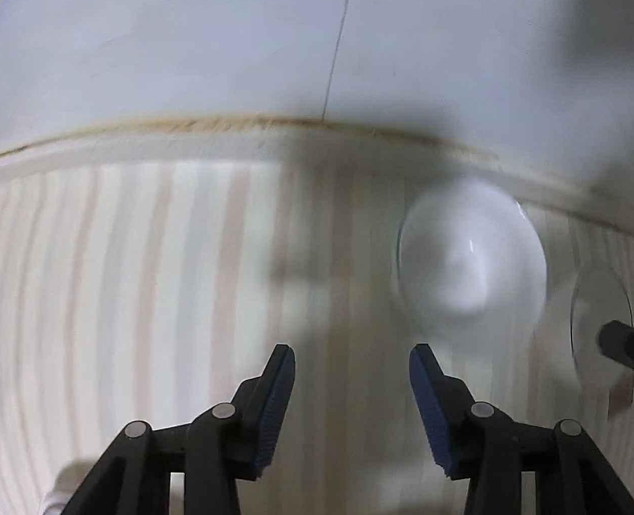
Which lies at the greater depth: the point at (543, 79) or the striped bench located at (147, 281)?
the striped bench located at (147, 281)

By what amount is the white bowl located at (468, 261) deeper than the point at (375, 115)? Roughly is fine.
roughly 36 millimeters

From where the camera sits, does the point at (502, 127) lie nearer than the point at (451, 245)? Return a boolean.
true

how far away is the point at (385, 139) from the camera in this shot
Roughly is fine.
roughly 199 millimeters

